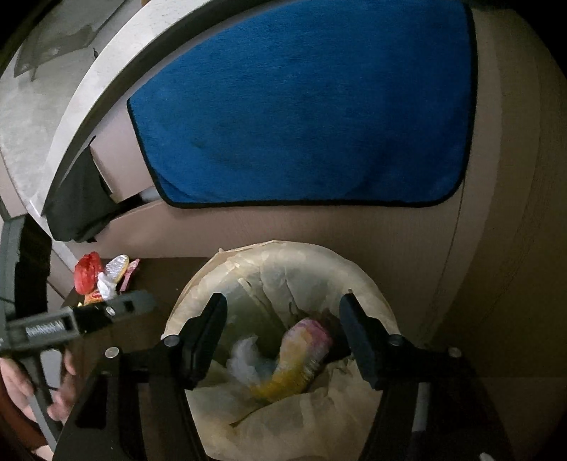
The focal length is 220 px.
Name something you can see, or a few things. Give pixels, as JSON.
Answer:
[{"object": "wrappers", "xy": [301, 358]}]

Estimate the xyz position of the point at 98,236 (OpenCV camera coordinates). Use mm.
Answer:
(-498, -9, 436)

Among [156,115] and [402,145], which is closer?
[402,145]

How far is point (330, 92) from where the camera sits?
14.5cm

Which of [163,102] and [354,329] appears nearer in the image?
[354,329]

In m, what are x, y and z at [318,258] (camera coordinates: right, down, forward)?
(0.038, 0.019, 0.227)

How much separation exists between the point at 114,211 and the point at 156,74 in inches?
11.46

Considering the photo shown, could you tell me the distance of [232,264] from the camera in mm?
259

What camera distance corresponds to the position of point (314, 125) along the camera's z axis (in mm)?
168

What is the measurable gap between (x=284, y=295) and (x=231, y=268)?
0.234 ft

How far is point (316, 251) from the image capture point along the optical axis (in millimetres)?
233

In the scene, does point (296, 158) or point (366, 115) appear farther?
point (296, 158)

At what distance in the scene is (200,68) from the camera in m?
0.146

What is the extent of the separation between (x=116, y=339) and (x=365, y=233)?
1.353ft

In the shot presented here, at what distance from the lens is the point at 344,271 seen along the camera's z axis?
20.3cm

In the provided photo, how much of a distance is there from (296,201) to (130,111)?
235 mm

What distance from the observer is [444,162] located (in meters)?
0.154

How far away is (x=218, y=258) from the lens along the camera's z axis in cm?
26.9
